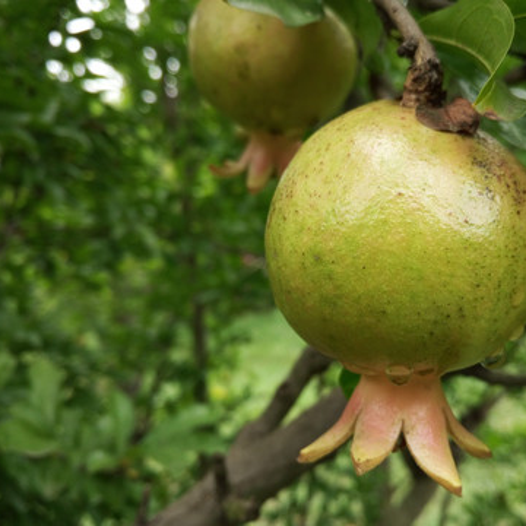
<question>The pomegranate calyx @ (395, 421) — depth?</question>
<answer>Roughly 26.3cm</answer>
<question>Depth to the surface at (434, 256), please.</question>
<answer>Roughly 24.2cm</answer>
<question>camera to the surface at (392, 265) distance pls</question>
<answer>Roughly 24.2cm</answer>
